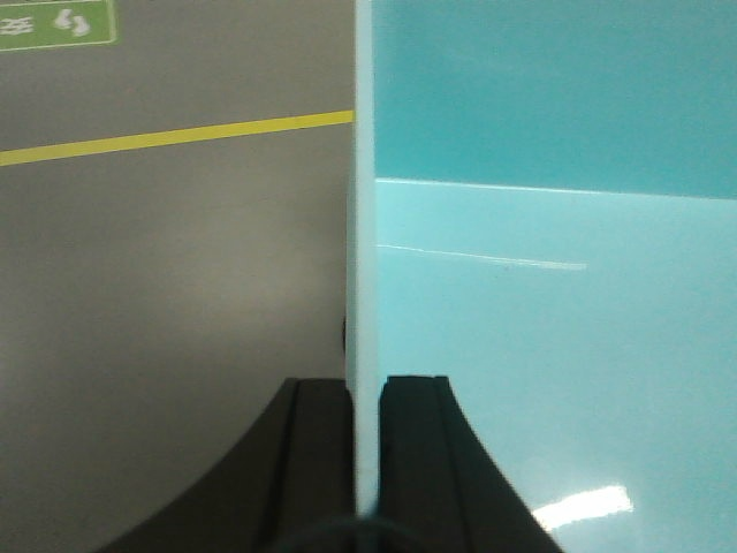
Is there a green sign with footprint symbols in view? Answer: Yes, at the top left.
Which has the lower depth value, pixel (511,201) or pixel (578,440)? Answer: pixel (578,440)
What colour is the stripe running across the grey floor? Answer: The stripe on the floor is yellow.
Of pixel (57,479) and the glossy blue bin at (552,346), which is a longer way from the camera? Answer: pixel (57,479)
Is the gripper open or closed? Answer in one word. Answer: Closed
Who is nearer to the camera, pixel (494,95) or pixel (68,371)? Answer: pixel (494,95)
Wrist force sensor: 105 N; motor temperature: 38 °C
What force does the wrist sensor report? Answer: The wrist sensor reports a force of 105 N.
